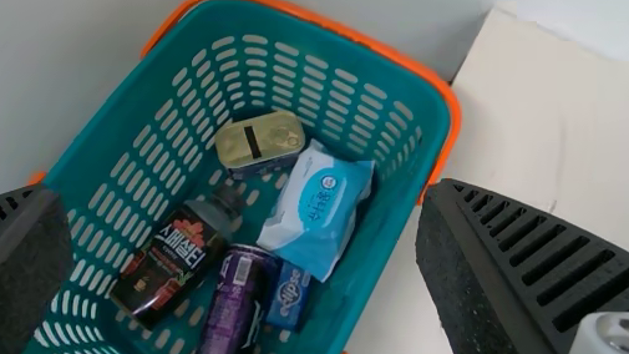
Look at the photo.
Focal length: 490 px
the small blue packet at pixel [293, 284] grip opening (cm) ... 3
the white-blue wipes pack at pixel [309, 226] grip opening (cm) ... 8
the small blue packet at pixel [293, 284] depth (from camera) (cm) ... 52
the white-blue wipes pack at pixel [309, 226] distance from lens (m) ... 0.51
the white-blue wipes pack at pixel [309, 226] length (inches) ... 5
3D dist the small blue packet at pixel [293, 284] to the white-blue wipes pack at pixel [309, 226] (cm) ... 6
